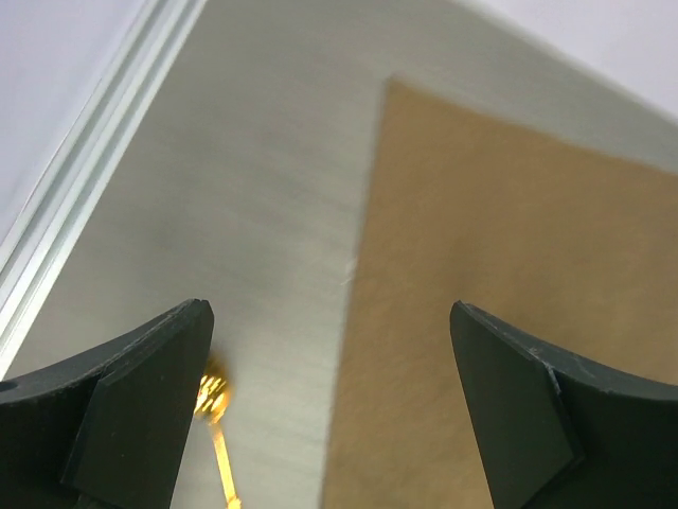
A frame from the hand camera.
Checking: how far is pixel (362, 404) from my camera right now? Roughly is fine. Around 16 inches
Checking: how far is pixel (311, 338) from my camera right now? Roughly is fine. Around 16 inches
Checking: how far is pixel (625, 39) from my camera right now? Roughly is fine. Around 19 inches
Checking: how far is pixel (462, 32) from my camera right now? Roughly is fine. Around 20 inches
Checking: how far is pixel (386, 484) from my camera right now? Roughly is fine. Around 16 inches
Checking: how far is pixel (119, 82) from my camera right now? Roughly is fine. Around 16 inches
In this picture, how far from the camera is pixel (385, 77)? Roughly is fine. Around 18 inches
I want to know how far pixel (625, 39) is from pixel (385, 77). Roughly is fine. Around 12 inches
